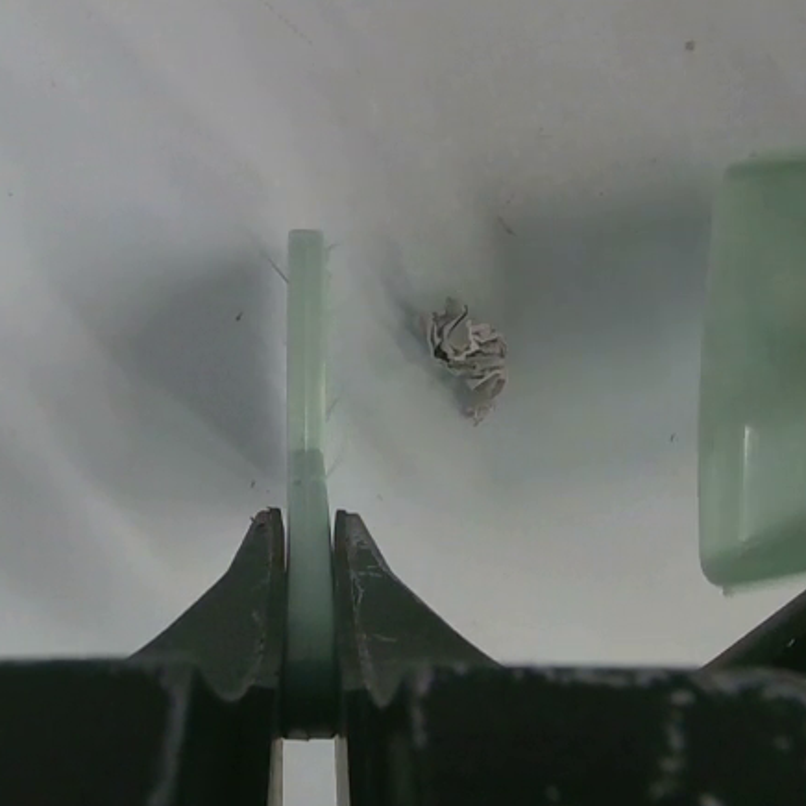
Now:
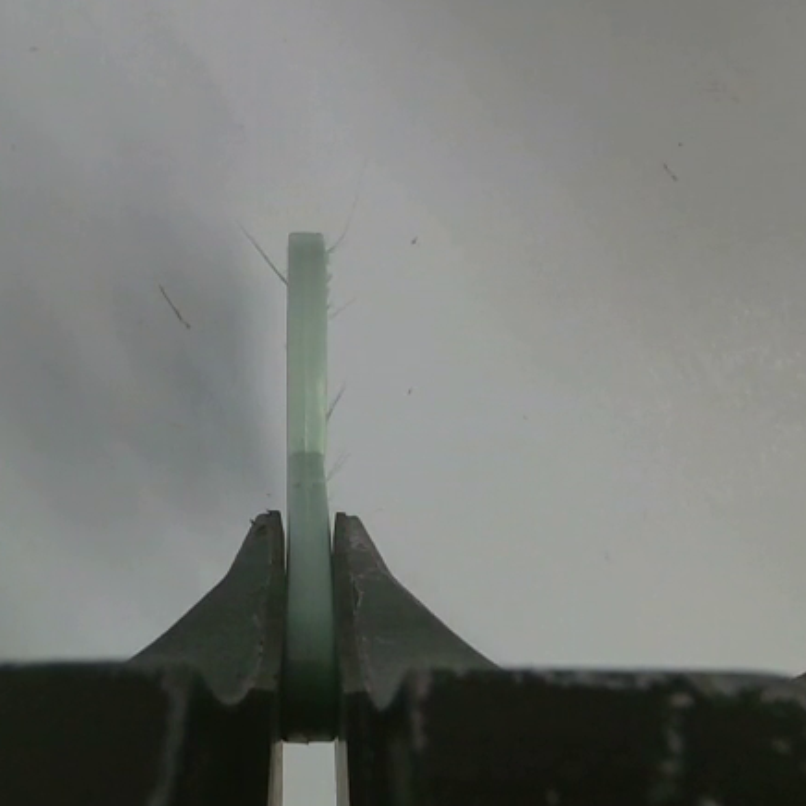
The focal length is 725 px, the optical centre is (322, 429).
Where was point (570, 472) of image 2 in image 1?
[432, 546]
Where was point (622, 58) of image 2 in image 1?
[446, 102]
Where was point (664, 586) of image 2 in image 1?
[533, 643]
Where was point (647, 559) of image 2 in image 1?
[515, 619]
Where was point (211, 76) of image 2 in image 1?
out of view
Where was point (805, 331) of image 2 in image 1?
[643, 379]
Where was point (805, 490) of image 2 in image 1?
[653, 532]
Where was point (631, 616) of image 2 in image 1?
hidden
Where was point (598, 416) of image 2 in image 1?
[454, 487]
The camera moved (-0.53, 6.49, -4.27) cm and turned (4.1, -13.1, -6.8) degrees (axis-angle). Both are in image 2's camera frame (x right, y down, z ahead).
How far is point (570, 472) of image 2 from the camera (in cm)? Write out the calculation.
In image 1: (432, 546)
Lens distortion: small
Without the rotation = (432, 546) rotated by (-4.1, 13.1, 6.8) degrees = (594, 633)
Disparity in y = 633 - 472 = 161 px
Pixels from centre = 633 - 429 = 204 px
Depth = (focal length * move down - pixels from centre * move ahead) / disparity = (725 * 6.49 - 204 * (-4.27)) / 161 = (4705.25 - (-871.08)) / 161 = 5576.33 / 161 = 34.6 cm
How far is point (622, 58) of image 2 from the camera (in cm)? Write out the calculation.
In image 1: (446, 102)
Lens distortion: small
Without the rotation = (446, 102) rotated by (-4.1, 13.1, 6.8) degrees = (658, 169)
Disparity in y = 169 - 58 = 111 px
Pixels from centre = 169 - 429 = -260 px
Depth = (focal length * move down - pixels from centre * move ahead) / disparity = (725 * 6.49 - (-260) * (-4.27)) / 111 = (4705.25 - 1110.2) / 111 = 3595.05 / 111 = 32.4 cm
